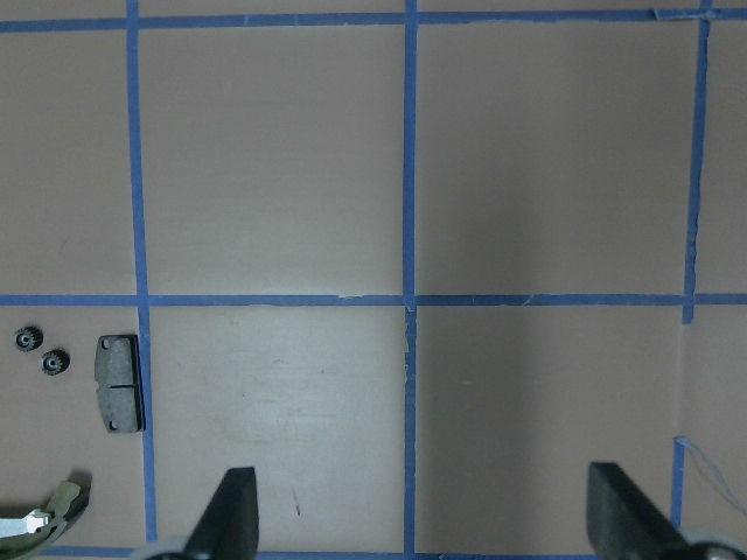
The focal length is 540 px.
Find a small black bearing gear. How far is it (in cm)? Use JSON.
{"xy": [55, 361], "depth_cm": 48.3}
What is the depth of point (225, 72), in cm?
46.4
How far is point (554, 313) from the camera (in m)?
0.47
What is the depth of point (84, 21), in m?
0.46
